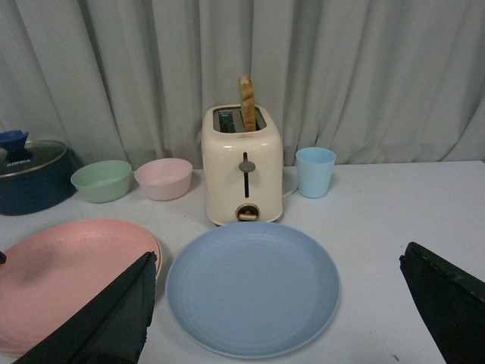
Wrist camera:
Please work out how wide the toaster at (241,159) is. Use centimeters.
12.7 centimeters
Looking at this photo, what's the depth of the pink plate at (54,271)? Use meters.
0.444 meters
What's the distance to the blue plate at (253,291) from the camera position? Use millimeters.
402 millimeters
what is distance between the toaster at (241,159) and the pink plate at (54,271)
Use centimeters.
32.2 centimeters
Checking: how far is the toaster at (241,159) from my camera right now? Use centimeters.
44.9 centimeters
